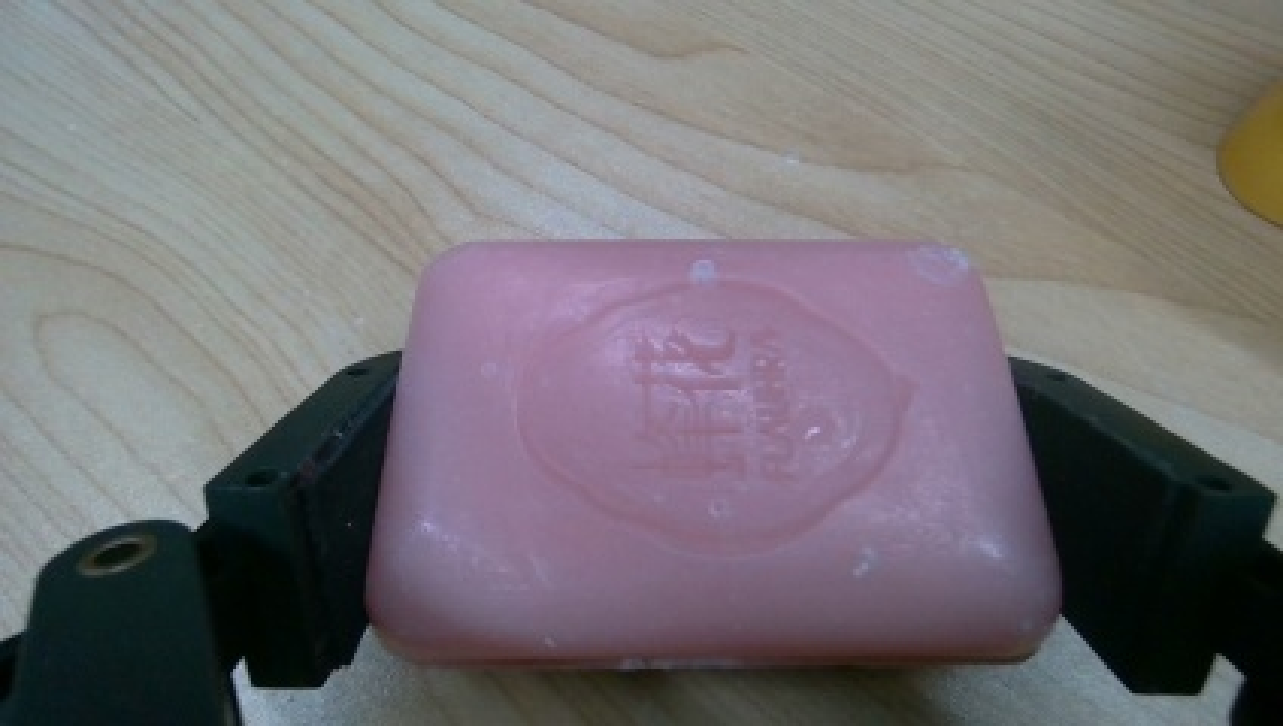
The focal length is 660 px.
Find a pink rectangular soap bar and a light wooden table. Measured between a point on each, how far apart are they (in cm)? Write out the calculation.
Pink rectangular soap bar: pixel (712, 455), depth: about 7.0 cm
Light wooden table: pixel (228, 183), depth: about 12.6 cm
Offset in the image plane: about 9.8 cm
Depth offset = 12.6 - 7.0 = 5.6 cm
Distance = sqrt(offset in the image plane^2 + depth offset^2) = sqrt(9.8^2 + 5.6^2) = 11.3 cm
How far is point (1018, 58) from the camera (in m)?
0.140
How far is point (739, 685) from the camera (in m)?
0.090
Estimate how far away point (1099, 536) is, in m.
0.070
